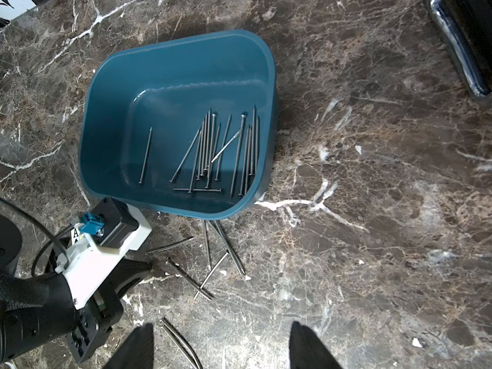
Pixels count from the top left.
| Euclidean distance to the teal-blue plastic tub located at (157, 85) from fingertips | 12.7 inches. |
